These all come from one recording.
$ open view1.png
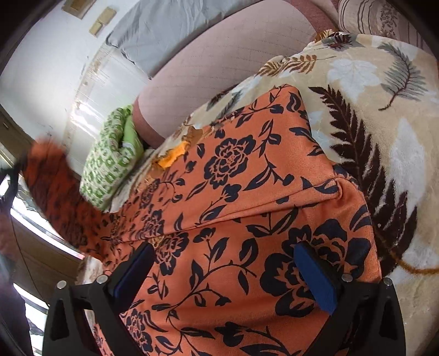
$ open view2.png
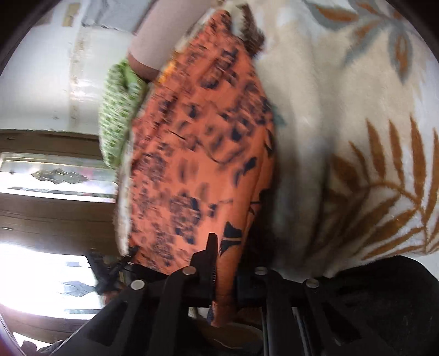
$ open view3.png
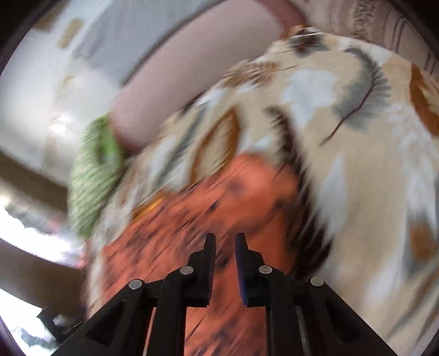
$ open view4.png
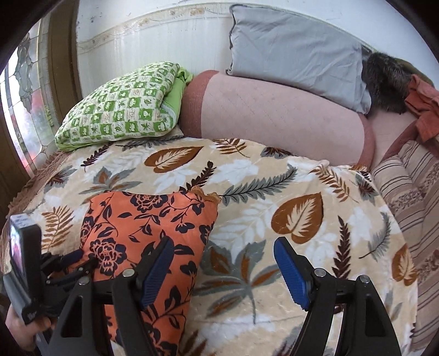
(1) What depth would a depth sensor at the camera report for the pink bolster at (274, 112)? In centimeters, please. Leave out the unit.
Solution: 49.7
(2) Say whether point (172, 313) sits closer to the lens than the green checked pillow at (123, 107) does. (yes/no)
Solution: yes
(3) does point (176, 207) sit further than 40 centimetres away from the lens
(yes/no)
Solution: no
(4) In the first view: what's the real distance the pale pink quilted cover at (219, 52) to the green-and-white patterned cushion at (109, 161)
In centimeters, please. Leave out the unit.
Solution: 49.3
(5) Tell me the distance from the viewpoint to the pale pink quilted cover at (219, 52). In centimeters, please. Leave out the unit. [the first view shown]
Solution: 35.8
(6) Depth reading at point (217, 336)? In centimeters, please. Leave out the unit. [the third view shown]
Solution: 12.7
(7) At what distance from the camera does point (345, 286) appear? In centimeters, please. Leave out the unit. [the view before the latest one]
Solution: 9.2
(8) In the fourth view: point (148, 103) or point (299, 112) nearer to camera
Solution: point (148, 103)
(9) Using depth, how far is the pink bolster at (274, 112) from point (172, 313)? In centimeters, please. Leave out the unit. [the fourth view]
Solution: 58.1
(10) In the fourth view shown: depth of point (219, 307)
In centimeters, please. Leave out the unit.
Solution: 21.5
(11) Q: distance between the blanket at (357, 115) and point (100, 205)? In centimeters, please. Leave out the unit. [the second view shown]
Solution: 144.1
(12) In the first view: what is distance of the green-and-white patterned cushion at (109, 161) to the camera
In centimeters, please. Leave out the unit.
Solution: 47.9
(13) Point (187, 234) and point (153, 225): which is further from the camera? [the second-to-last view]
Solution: point (153, 225)
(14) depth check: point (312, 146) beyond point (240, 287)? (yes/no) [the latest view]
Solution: yes
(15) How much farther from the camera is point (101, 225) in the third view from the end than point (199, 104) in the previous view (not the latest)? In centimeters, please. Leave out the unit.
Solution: 63.2
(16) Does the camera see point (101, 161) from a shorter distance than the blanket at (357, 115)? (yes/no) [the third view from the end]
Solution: no
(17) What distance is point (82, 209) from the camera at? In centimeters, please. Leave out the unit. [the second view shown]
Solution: 95.0
